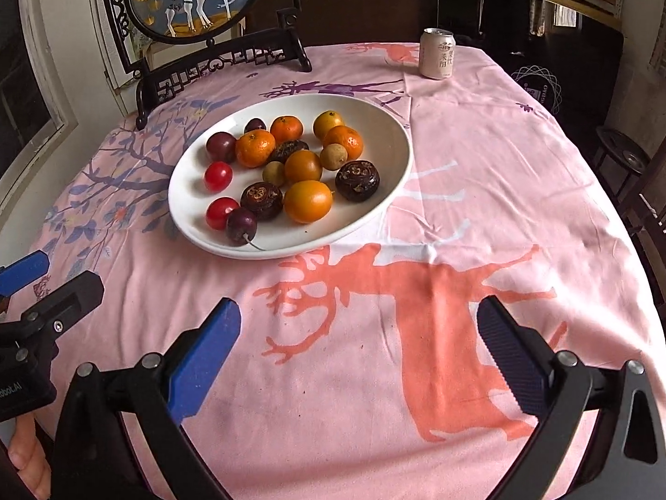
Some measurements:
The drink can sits 41.0 cm from the camera.
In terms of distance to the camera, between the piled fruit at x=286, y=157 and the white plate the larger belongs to the piled fruit.
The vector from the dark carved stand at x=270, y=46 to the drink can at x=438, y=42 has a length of 34.9 cm.
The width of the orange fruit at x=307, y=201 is 4.1 cm.
